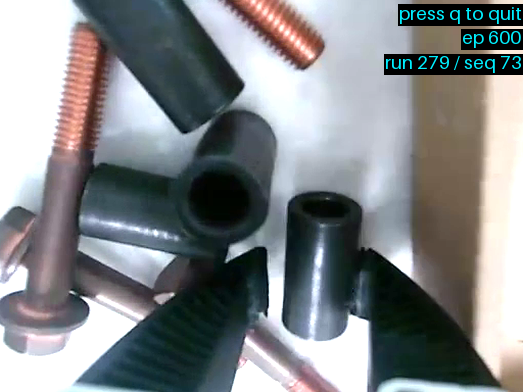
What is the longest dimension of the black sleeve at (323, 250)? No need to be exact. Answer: ~4 centimeters.
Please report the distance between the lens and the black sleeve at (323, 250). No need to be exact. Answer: ~11 centimeters.
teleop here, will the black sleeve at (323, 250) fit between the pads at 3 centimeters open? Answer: Yes.
